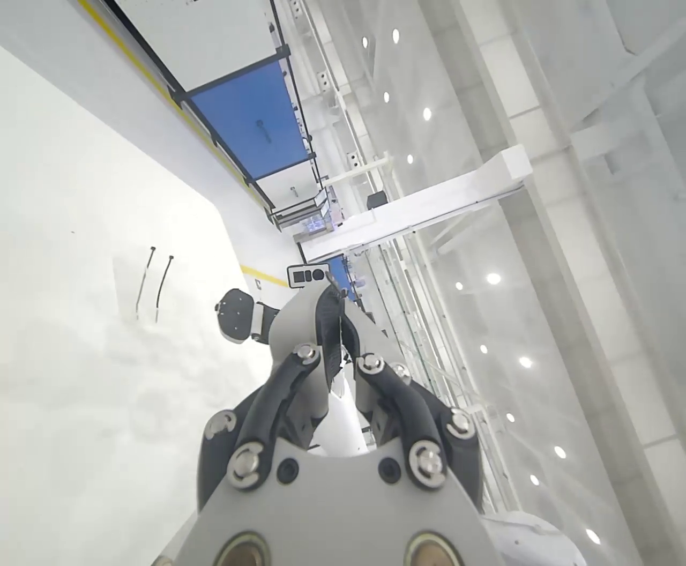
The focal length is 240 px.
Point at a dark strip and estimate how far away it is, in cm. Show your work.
Position in the image: (282, 52)
Edges: (187, 96), (289, 48)
Size in pixels = √((289 − 187)² + (96 − 48)²) = 113 px
Physical size ≈ 74.5 cm
Depth = focal length × physical size / size in pixels = 240 × 74.5 / 113 = 158.2 cm
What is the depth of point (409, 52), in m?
3.553
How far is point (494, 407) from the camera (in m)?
4.343
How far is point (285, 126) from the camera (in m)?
2.029
